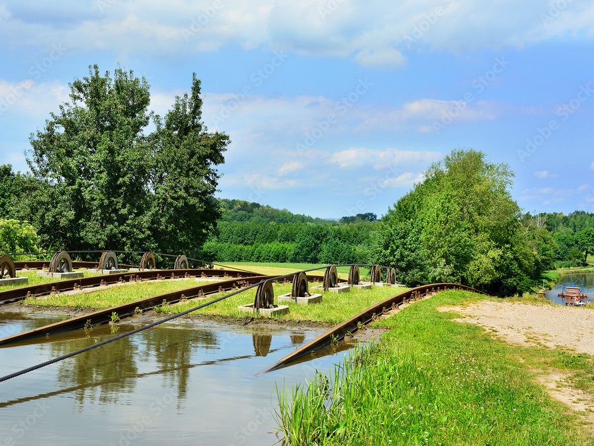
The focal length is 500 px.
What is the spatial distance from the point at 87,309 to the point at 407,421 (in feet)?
35.4

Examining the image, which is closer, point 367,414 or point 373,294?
point 367,414

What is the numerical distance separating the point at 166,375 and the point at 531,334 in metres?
9.15

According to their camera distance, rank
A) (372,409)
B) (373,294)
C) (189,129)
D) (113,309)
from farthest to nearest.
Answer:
(189,129), (373,294), (113,309), (372,409)

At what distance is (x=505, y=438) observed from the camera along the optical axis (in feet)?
19.4

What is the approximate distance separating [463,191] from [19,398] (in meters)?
56.9

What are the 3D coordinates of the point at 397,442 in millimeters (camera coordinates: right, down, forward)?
(1139, 2487, 5697)

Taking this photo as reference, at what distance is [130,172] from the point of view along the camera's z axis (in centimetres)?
3529

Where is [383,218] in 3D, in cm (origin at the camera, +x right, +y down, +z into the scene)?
(958, -48, 5609)

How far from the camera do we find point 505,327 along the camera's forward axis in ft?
44.3

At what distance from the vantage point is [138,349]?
9789 mm

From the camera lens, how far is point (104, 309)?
1285 cm

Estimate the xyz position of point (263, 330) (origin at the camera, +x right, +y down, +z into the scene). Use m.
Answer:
(-0.85, 2.68, 12.46)

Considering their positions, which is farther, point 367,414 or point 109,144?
point 109,144

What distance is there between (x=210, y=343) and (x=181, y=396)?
11.8 feet

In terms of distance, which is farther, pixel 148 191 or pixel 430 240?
pixel 430 240

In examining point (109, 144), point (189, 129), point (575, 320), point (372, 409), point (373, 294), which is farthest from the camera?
point (189, 129)

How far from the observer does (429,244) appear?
2026 inches

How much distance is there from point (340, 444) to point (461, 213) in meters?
55.0

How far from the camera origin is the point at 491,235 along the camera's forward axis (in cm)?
5627

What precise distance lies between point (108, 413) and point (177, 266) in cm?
2074

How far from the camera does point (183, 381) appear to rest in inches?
309

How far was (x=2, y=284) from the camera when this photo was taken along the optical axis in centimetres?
1709
